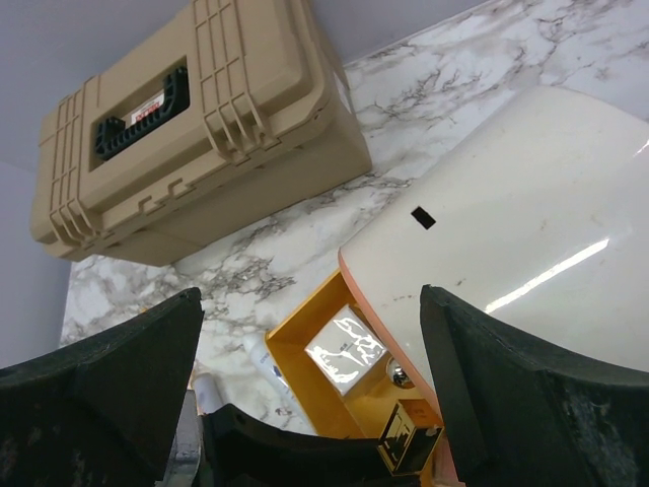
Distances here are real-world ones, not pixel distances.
distance from the point at (x=408, y=81) to the point at (x=474, y=134) is roughly 13.5 in
The depth of the point at (x=474, y=134) is 10.0 in.
In camera coordinates, the point at (x=255, y=357) has a depth of 19.9 in.
Of the point at (x=408, y=81) and the point at (x=507, y=462), the one in front from the camera's view is the point at (x=507, y=462).
Measured from the camera, the point at (x=516, y=23) is 19.8 in away.
Looking through the camera, the point at (x=62, y=467) is about 2.8 in away.
